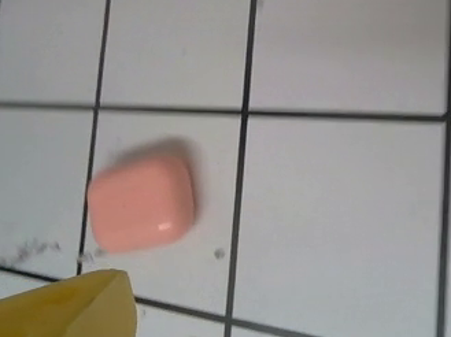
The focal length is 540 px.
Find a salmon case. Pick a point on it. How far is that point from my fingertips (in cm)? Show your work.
Where the fingertips would meet: pixel (318, 295), depth ≈ 9.3 cm
Salmon case: pixel (141, 200), depth ≈ 26.8 cm
Ahead = object depth − fingertip depth = 26.8 − 9.3 = 17.5 cm
Right of the fingertips ≈ -8.4 cm
Down from the fingertips ≈ 1.8 cm
Distance = √(ahead² + right² + down²) = √(17.5² + (-8.4)² + 1.8²) = 19.5 cm
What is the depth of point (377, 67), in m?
0.244
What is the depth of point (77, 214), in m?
0.307
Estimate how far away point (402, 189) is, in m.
0.232
